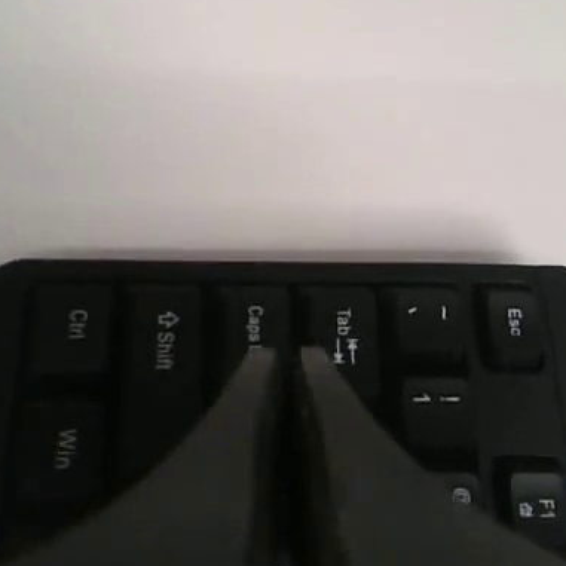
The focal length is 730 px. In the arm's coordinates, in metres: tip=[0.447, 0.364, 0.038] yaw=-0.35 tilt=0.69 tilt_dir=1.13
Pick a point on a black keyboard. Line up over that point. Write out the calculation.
Black keyboard: at (88, 364)
Spot straight below the gripper: (260, 453)
Offset right in the image ≈ -0.037 m
Offset up in the image ≈ 0.015 m
Image right, in the arm's axes = (cos(yaw), sin(yaw)) = (cos(-0.35), sin(-0.35)) = (0.939, -0.343)
Image up, in the arm's axes = (-sin(yaw), cos(yaw)) = (0.343, 0.939)
Move = offset right * image right + offset up * image up = -0.037 * (0.939, -0.343) + 0.015 * (0.343, 0.939) = (-0.030, 0.027) m
New position = tip + move = (0.447, 0.364) + (-0.030, 0.027) = (0.417, 0.391) m
Length of the move = sqrt((-0.030)^2 + 0.027^2) = 0.040 m
Lined up already (within 0.02 m)? 0.040 >= 0.02, so no
